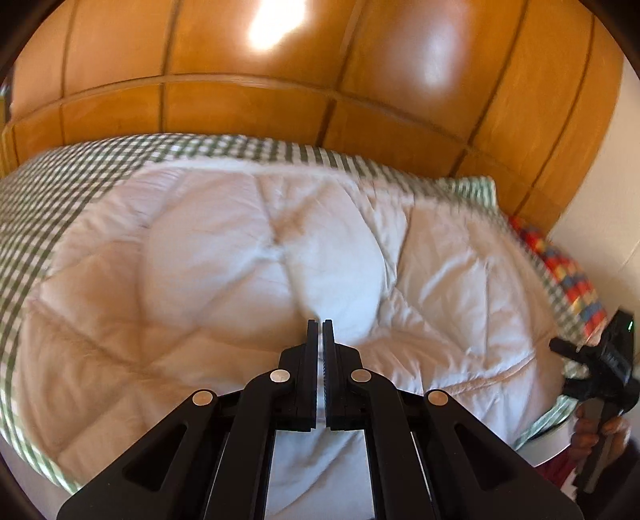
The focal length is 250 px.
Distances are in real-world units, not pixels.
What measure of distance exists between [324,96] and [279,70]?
11.5cm

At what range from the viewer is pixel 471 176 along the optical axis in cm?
59.1

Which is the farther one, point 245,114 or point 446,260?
point 245,114

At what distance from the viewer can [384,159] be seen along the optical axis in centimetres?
55.2

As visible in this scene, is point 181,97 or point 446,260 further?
point 181,97

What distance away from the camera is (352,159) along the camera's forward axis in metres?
0.507

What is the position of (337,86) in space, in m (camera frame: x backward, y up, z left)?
(-0.417, 0.396, -0.039)

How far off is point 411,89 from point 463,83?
148mm

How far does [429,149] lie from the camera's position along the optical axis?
53.4 centimetres

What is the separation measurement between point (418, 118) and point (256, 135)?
38.4 cm

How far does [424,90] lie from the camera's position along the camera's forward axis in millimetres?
415

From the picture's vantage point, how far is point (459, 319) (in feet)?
0.549

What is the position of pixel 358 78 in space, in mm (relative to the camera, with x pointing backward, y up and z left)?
(-404, 414, -86)

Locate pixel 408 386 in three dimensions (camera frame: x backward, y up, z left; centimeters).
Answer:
(-12.5, -6.7, -5.2)

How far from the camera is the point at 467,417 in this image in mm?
52

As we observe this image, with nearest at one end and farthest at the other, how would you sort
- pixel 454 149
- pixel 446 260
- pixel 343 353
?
pixel 343 353, pixel 446 260, pixel 454 149

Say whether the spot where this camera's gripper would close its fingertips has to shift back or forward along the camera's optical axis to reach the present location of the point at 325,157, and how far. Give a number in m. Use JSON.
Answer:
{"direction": "forward", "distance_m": 0.332}

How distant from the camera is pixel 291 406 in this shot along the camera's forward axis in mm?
66

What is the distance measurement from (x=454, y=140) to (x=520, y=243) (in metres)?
0.336

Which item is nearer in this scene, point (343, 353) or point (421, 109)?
point (343, 353)

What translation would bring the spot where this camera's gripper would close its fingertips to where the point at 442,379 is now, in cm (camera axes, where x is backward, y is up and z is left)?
(-0.2, -3.5, -8.0)

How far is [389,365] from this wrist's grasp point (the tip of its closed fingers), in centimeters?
4.7

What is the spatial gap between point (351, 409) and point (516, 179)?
35.73 inches

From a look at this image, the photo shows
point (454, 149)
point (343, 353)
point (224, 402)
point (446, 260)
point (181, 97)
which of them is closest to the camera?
point (224, 402)

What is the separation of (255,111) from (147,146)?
0.243 meters

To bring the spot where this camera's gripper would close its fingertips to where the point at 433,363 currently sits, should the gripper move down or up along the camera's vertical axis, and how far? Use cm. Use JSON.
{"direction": "down", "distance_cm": 2.6}

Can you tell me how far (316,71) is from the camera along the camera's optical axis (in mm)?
389
